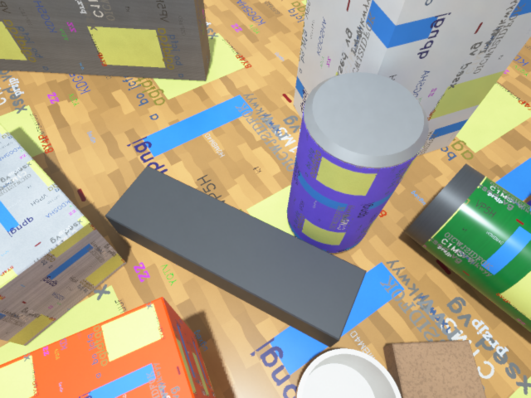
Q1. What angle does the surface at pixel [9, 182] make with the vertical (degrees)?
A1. around 90 deg

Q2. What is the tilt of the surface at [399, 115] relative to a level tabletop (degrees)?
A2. around 0 deg

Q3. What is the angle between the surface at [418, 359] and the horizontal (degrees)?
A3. around 0 deg

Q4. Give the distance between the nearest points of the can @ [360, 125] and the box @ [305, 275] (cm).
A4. around 0.9 centimetres

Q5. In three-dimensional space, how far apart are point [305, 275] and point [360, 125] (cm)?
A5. around 10.5 centimetres

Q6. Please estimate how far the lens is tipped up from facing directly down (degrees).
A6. around 30 deg

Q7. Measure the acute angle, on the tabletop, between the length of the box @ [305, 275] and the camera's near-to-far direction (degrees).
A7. around 65 deg

